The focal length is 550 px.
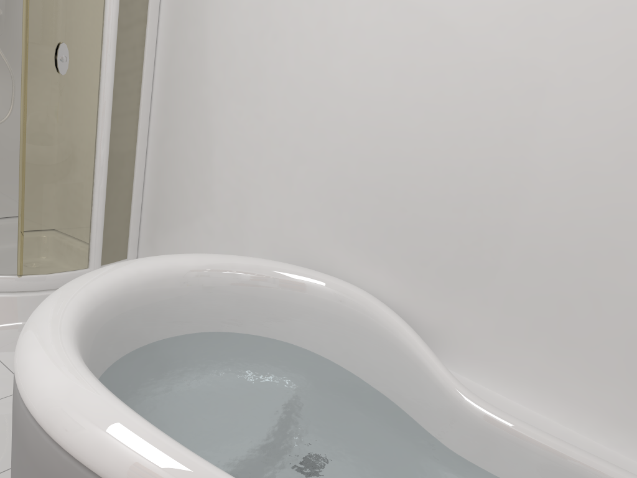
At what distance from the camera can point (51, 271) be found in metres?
2.15

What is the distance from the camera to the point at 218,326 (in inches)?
66.6

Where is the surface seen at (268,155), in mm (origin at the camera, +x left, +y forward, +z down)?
(176, 1938, -294)

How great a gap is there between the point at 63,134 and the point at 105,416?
1399 mm

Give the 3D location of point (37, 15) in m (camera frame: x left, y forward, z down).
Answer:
(0.94, 1.83, -0.74)

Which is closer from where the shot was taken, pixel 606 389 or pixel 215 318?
pixel 606 389

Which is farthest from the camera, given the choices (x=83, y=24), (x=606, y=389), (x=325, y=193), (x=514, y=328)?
(x=83, y=24)

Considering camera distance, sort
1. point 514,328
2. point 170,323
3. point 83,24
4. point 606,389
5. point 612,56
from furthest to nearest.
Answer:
point 83,24, point 170,323, point 514,328, point 606,389, point 612,56

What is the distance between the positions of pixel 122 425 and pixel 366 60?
122cm

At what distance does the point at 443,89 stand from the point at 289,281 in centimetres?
72

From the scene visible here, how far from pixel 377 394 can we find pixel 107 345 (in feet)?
2.40

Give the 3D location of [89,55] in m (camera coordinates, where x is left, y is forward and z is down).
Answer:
(0.82, 1.98, -0.66)

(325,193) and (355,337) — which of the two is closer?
(355,337)

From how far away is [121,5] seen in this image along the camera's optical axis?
2.02 metres

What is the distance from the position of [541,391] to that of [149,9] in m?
1.91

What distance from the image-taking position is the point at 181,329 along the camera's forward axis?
1630 millimetres

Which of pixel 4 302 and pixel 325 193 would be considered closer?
pixel 325 193

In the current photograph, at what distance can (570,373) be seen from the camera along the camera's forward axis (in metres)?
1.42

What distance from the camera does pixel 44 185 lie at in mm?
2028

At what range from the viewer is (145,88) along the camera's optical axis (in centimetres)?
223

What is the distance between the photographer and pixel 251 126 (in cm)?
197

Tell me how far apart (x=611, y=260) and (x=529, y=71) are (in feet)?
1.66

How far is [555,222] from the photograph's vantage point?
1.39 meters
